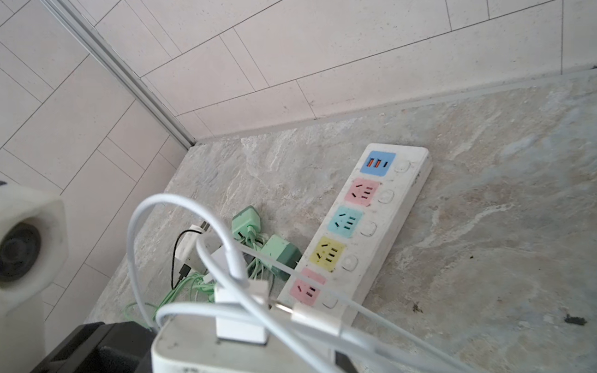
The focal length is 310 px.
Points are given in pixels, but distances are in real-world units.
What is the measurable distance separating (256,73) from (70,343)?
527 millimetres

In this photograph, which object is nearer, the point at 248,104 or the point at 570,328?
the point at 570,328

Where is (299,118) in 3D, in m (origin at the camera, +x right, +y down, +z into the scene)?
(-0.005, -0.126, 0.638)

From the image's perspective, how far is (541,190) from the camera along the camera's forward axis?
1.108ft

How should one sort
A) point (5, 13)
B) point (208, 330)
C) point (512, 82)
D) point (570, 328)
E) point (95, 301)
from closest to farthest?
point (208, 330) → point (570, 328) → point (512, 82) → point (5, 13) → point (95, 301)

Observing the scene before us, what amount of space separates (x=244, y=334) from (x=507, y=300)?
0.958 feet

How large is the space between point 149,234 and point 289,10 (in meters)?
0.497

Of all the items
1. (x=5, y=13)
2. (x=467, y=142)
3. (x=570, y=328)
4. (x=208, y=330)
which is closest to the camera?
(x=208, y=330)

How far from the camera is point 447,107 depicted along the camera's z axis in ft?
1.490

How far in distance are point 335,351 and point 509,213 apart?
313mm

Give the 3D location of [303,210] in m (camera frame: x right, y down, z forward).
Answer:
(0.003, 0.035, 0.465)

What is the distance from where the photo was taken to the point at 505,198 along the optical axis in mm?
347

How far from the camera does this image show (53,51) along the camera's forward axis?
1.902ft

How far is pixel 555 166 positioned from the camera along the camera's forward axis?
346 millimetres

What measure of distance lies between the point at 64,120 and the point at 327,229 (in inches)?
23.91

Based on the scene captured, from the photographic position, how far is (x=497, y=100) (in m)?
0.425

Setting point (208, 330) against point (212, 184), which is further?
point (212, 184)

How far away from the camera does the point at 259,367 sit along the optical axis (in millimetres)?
70

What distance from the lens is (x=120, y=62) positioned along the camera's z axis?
674mm

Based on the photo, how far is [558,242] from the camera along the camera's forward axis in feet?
1.002

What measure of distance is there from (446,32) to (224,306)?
460 millimetres

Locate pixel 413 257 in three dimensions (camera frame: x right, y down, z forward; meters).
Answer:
(0.116, 0.071, 0.352)

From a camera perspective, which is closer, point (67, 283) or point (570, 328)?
point (570, 328)
